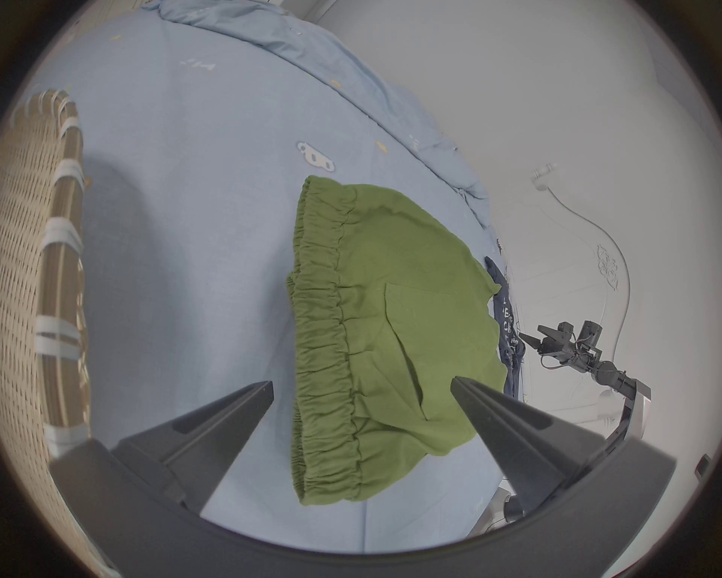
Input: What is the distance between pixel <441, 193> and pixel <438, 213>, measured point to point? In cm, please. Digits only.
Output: 13.0
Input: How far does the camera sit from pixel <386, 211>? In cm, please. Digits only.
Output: 14.9
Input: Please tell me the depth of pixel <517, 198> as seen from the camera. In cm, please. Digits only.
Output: 94.6
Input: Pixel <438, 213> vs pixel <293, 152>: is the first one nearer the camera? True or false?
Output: False
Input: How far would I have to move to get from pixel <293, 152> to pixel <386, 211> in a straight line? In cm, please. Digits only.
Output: 12.9
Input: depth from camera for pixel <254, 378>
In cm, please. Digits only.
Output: 10.5
